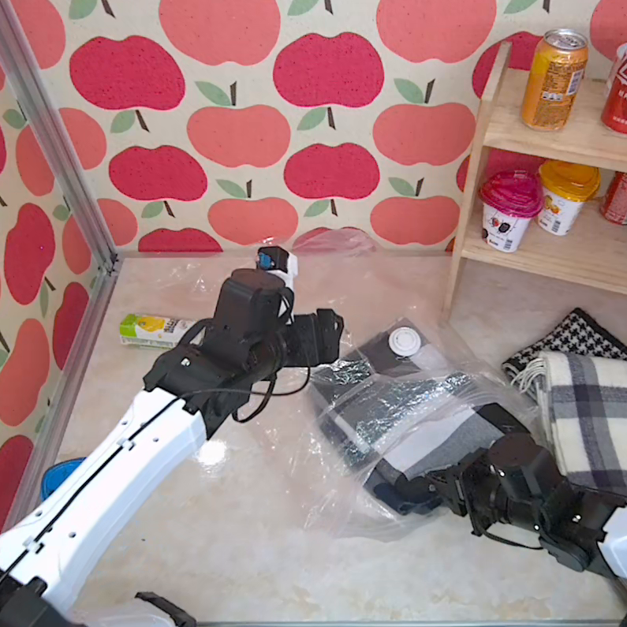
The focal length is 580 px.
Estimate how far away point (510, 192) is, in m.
0.876
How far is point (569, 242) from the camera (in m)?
0.960
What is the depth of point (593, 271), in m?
0.923
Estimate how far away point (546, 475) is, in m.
0.652
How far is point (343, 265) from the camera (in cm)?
117.9
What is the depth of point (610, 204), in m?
0.959
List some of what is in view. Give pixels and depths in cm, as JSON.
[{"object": "yellow lid cup", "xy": [565, 186], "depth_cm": 89.5}, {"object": "red can lower shelf", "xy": [624, 198], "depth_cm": 93.0}, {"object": "pink lid cup", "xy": [509, 198], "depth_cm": 86.8}]
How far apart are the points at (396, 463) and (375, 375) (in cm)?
13.9
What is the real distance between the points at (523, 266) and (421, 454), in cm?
34.1
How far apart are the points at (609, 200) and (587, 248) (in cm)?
8.9
